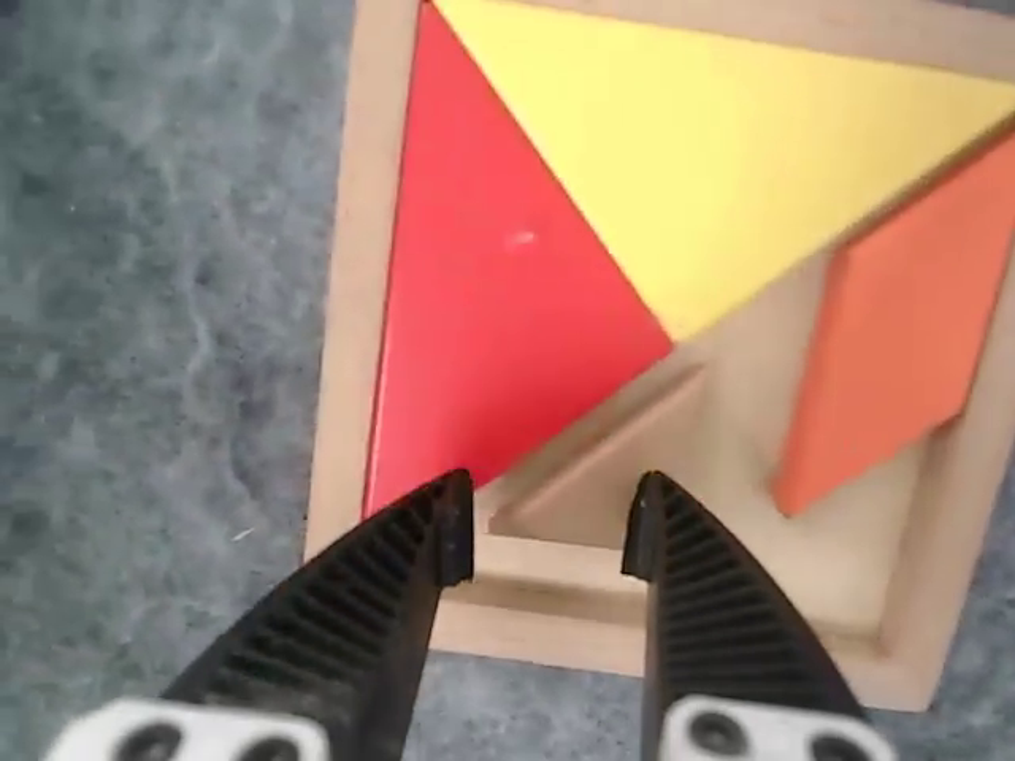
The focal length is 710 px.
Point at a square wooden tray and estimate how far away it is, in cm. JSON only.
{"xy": [357, 287], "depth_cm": 12.0}
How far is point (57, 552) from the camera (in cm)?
13.9
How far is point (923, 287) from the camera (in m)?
0.119
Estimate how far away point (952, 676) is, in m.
0.144
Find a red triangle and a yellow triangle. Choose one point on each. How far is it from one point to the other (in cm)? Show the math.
Red triangle: at (494, 317), depth ≈ 12.0 cm
Yellow triangle: at (714, 143), depth ≈ 11.6 cm
Gap across the image ≈ 4.5 cm
Depth gap = 12.0 - 11.6 = 0.4 cm
Total distance = √(gap across the image² + depth gap²) = √(4.5² + 0.4²) = 4.5 cm
